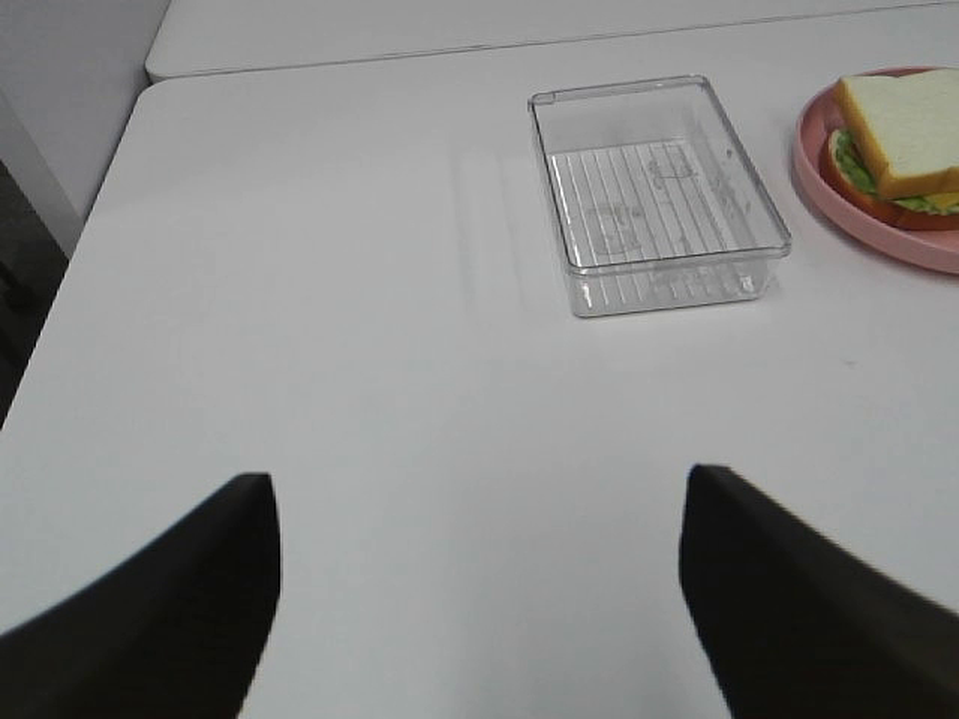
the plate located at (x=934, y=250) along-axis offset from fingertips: 0.34 meters
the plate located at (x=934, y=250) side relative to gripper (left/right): right
